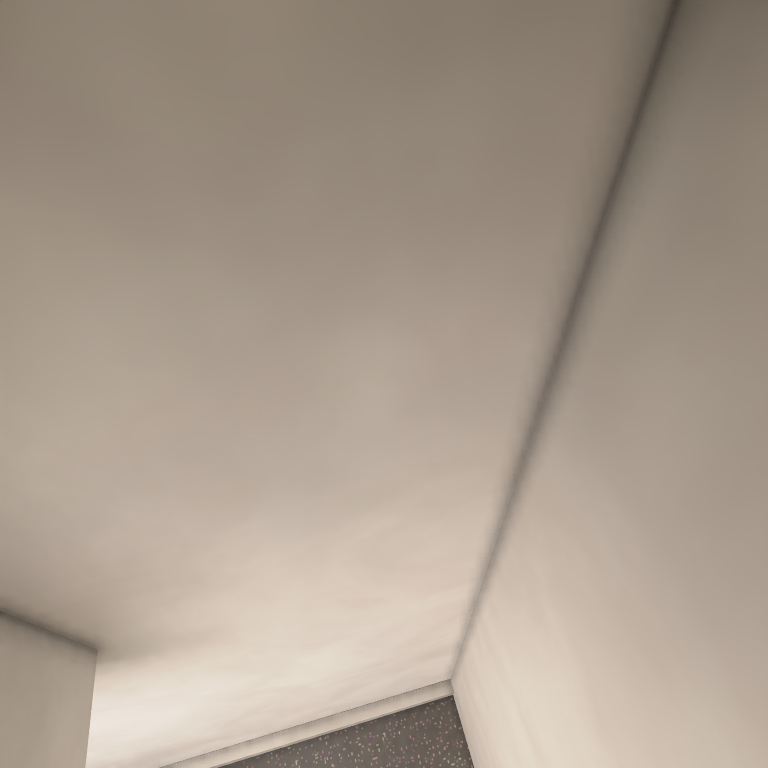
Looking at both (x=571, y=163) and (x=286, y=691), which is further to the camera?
(x=286, y=691)

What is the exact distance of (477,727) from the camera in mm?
1928

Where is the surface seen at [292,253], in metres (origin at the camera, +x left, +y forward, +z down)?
(0.072, 0.386, -0.103)

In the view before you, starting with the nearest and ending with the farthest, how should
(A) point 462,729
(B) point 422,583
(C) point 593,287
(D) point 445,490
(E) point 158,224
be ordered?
1. (E) point 158,224
2. (C) point 593,287
3. (D) point 445,490
4. (B) point 422,583
5. (A) point 462,729

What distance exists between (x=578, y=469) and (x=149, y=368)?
1.593 feet

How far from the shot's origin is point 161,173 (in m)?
0.32

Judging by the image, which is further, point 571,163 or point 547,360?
point 547,360

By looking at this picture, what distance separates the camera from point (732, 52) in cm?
28.6

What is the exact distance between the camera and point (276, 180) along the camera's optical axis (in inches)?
13.35

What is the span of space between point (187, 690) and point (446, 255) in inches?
57.14

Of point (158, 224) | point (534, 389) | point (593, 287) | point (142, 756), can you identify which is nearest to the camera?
point (158, 224)

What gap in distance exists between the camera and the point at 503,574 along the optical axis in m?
1.04

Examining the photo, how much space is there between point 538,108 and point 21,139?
12.95 inches

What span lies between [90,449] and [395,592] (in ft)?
2.71

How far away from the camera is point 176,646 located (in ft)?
3.42

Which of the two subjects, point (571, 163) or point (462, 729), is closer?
point (571, 163)

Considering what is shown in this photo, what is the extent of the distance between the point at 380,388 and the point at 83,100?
355mm

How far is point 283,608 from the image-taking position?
1026mm

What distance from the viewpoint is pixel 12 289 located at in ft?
1.15

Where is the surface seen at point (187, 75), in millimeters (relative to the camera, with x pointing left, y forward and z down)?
(112, 281, -176)

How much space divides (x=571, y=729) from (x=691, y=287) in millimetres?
819

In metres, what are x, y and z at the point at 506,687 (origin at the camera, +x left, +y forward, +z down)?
(-0.313, 1.256, 0.776)

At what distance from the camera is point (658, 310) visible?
0.40 m
